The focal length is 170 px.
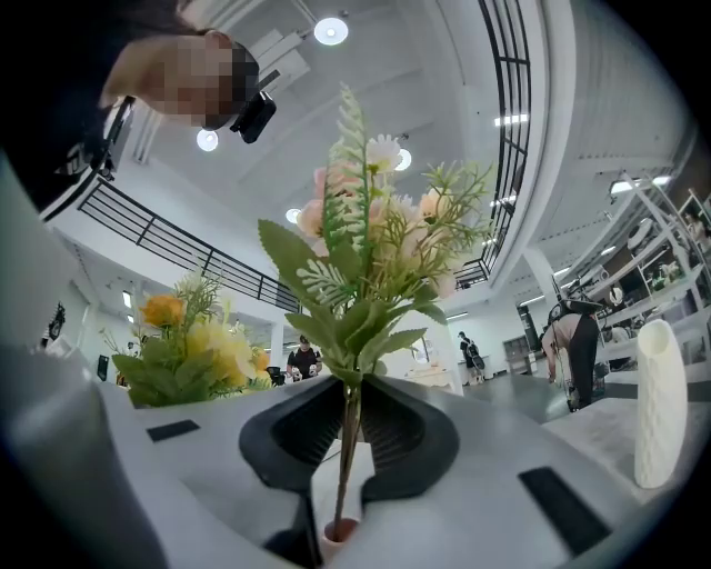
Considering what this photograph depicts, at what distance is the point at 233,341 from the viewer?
13.4cm

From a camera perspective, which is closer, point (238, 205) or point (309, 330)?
point (309, 330)

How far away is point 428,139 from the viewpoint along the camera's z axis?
2.884 m

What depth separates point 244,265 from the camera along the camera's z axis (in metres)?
3.458

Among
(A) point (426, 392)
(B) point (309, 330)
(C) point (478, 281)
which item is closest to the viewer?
(A) point (426, 392)

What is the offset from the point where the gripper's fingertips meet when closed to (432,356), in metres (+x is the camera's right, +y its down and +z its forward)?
(1.390, 1.169, 2.655)

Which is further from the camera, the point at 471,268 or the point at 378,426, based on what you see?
the point at 471,268

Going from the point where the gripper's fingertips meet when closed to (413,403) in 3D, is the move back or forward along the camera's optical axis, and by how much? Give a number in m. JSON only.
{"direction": "back", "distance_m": 0.044}

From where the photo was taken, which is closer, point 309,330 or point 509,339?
point 309,330

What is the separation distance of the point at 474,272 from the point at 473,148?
3.165 meters

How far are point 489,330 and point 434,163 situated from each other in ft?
14.590

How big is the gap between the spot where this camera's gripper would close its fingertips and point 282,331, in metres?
4.272

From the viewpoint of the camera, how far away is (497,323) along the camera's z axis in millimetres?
3596

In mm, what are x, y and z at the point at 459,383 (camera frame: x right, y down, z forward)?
(1752, 1621, 2365)

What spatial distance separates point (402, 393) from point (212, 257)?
4130 millimetres

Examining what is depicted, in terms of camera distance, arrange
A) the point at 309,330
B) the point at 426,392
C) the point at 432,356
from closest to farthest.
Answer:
the point at 426,392 → the point at 309,330 → the point at 432,356

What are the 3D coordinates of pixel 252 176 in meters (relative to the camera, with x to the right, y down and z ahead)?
(-2.529, -2.755, 3.291)

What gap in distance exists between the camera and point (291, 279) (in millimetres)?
98

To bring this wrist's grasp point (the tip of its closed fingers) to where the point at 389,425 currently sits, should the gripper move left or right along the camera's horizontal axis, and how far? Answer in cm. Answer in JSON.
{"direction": "right", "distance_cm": 2.4}

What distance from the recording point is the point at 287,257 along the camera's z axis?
9.8cm

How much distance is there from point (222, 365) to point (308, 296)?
11.1cm

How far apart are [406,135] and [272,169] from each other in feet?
10.393

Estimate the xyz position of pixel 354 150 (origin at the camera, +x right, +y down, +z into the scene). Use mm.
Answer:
(-1, -89, 91)

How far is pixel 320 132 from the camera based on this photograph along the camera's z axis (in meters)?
2.853

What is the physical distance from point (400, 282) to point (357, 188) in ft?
0.213

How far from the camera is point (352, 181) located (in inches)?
3.77

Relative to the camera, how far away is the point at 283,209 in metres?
4.205
